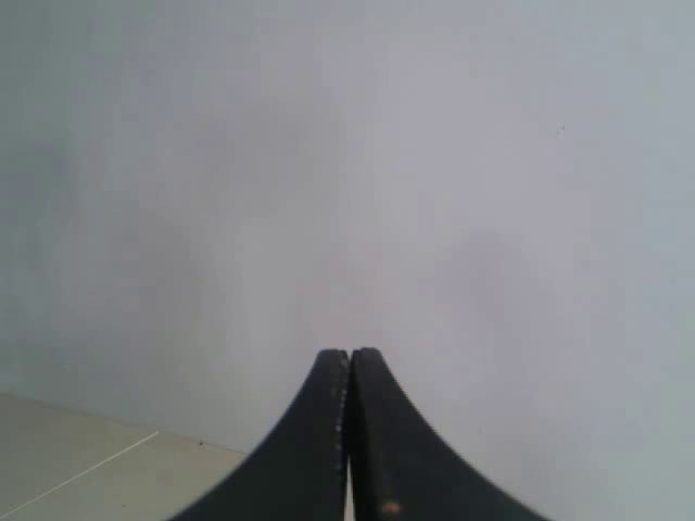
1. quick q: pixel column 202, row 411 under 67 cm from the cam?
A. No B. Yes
A
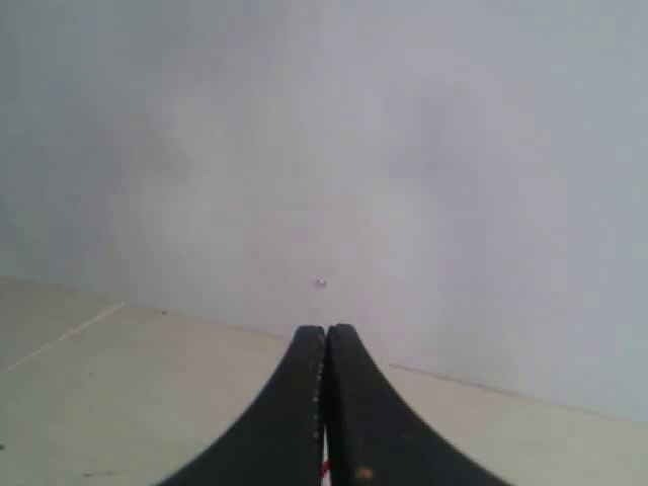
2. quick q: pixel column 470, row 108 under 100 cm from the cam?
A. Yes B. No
A
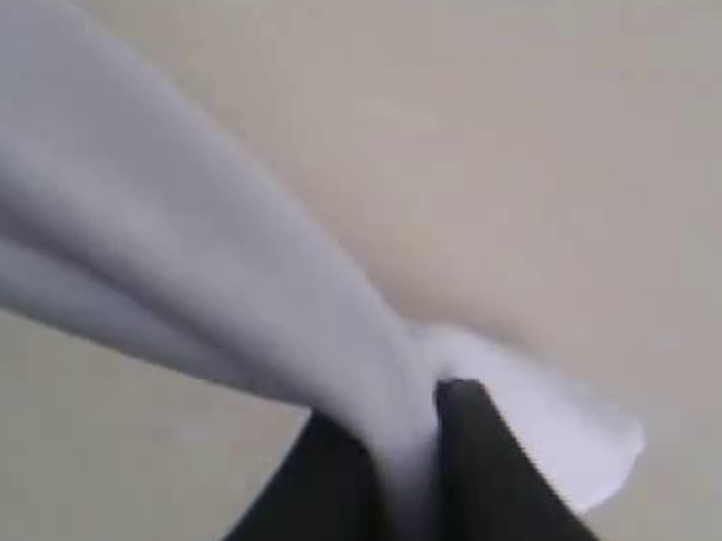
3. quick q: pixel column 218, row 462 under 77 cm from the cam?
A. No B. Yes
B
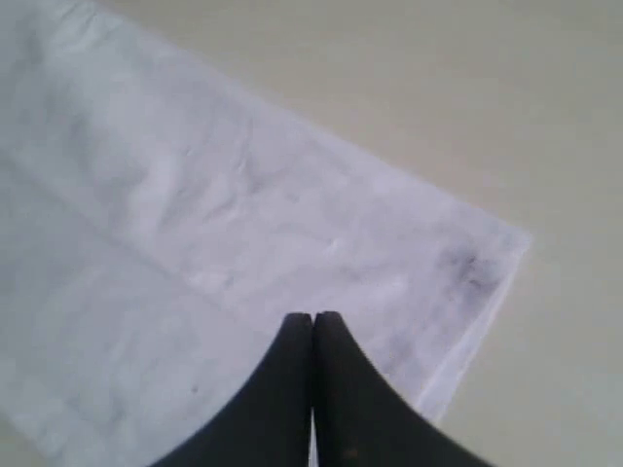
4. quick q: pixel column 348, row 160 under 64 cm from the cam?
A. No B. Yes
B
